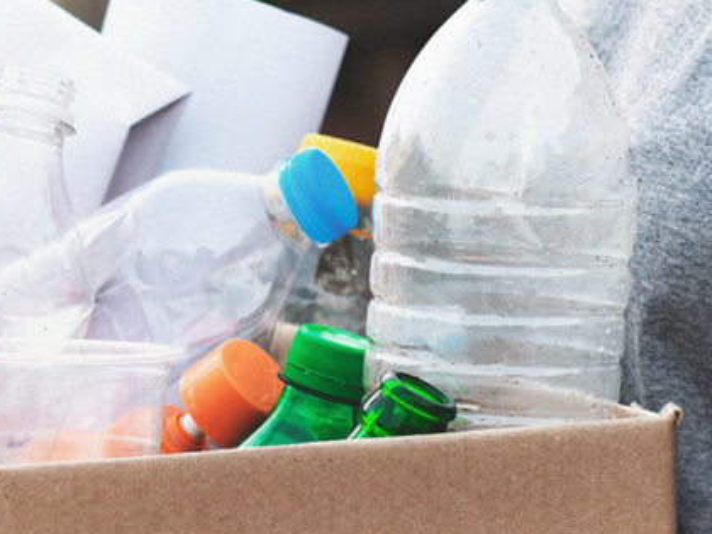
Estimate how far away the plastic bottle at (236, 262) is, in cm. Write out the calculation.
Edge pixels: (88, 335), (357, 201)
True size ≈ 10.4 cm
Apparent size = √((357 − 88)² + (335 − 201)²) = 301 px
Focal length ≈ 4360 px
Depth = focal length × true size ÷ apparent size = 4360 × 10.4 ÷ 301 = 150.6 cm
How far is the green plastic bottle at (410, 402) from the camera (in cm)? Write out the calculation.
Edge pixels: (360, 413), (457, 408)
True size ≈ 3.0 cm
Apparent size = √((457 − 360)² + (413 − 408)²) = 97 px
Depth = focal length × true size ÷ apparent size = 4360 × 3.0 ÷ 97 = 134.8 cm
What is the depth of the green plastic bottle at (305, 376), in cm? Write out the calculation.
Edge pixels: (337, 328), (281, 446)
True size ≈ 4.1 cm
Apparent size = √((337 − 281)² + (446 − 328)²) = 131 px
Depth = focal length × true size ÷ apparent size = 4360 × 4.1 ÷ 131 = 136.5 cm
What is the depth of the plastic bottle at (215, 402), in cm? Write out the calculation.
Edge pixels: (165, 453), (266, 352)
True size ≈ 4.5 cm
Apparent size = √((266 − 165)² + (453 − 352)²) = 143 px
Depth = focal length × true size ÷ apparent size = 4360 × 4.5 ÷ 143 = 137.2 cm
